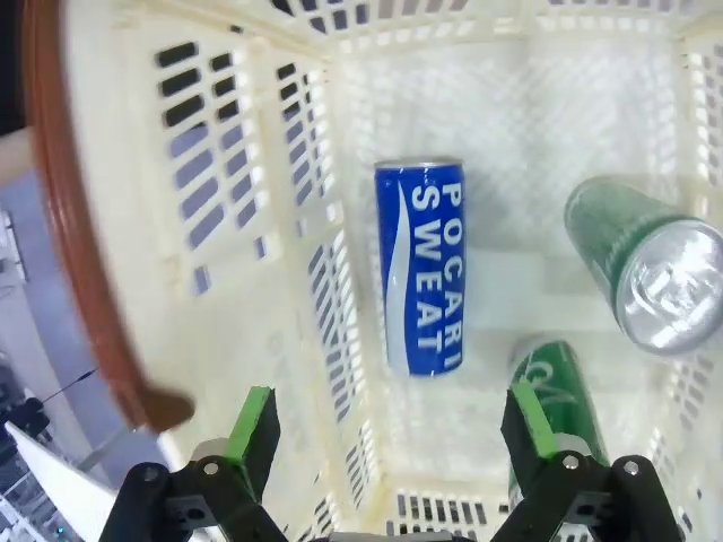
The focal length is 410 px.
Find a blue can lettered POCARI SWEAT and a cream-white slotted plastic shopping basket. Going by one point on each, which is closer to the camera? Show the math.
Blue can lettered POCARI SWEAT: at (421, 265), depth ≈ 20.6 cm
Cream-white slotted plastic shopping basket: at (226, 169), depth ≈ 15.7 cm
Compare the depths: 15.7 < 20.6
Closer to the camera: cream-white slotted plastic shopping basket
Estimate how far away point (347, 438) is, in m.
0.260
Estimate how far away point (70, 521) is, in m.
0.995
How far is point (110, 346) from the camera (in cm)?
10.5
